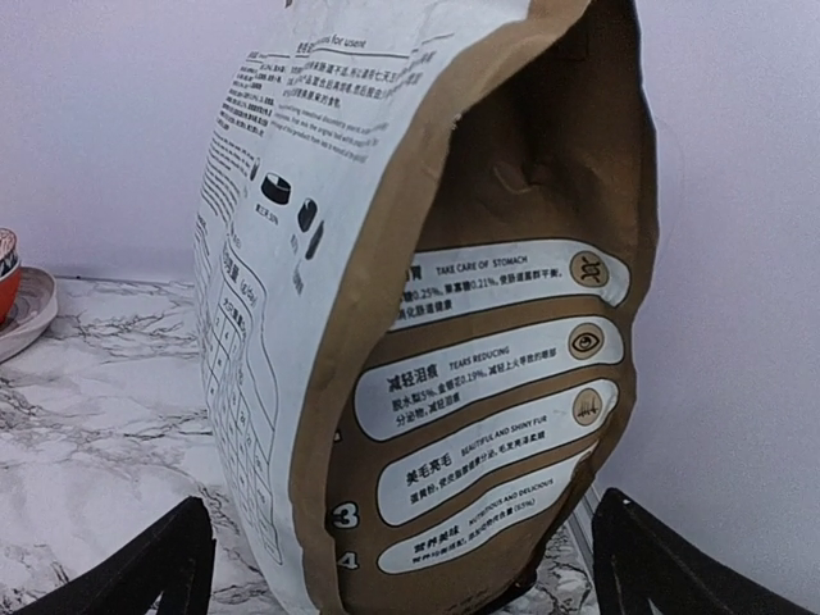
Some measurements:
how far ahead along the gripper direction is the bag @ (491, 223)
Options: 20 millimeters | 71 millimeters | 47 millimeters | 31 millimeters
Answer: 47 millimeters
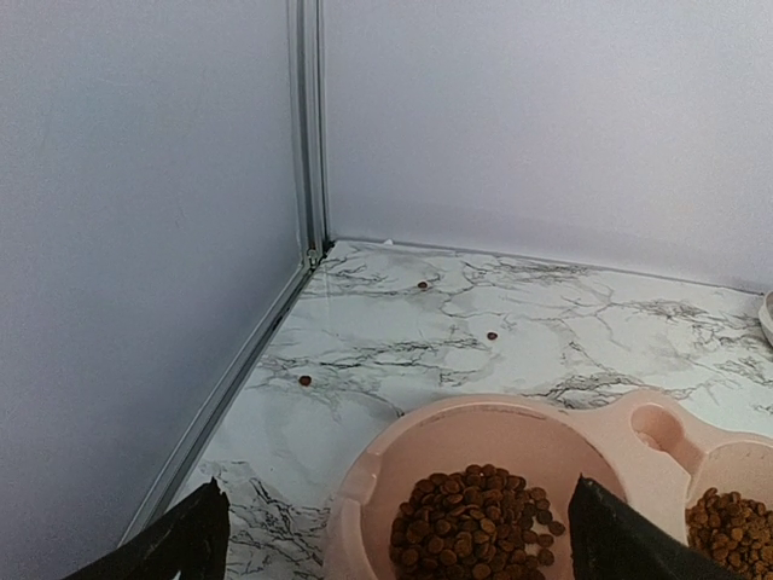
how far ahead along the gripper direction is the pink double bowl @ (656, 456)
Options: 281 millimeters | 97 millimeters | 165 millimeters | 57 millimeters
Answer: 57 millimeters
